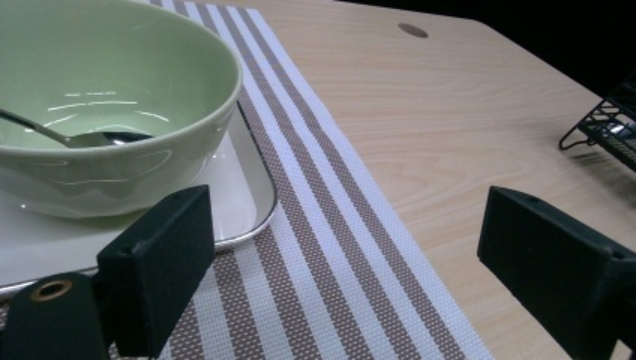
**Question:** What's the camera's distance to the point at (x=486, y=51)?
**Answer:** I'd say 51.8 cm.

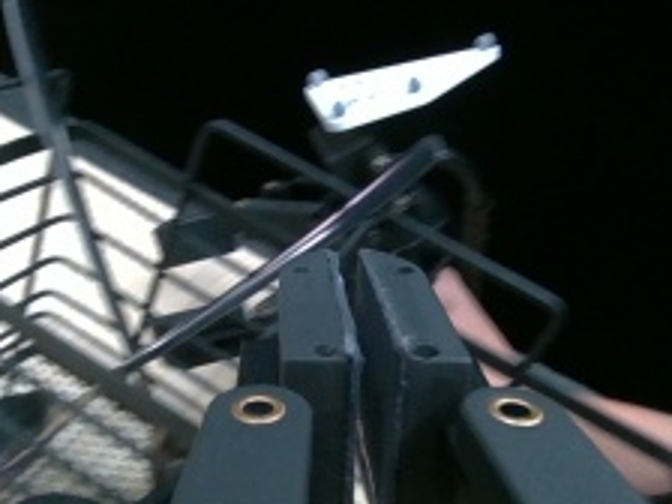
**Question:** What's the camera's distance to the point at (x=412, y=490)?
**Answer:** I'd say 8.2 cm.

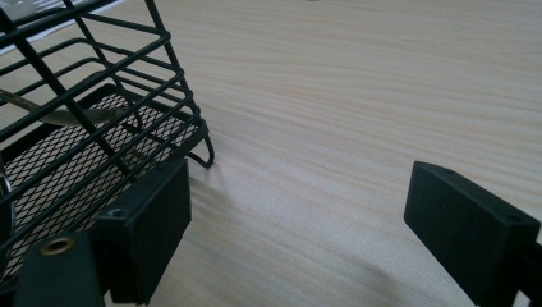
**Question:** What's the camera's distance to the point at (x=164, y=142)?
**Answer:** I'd say 12.3 cm.

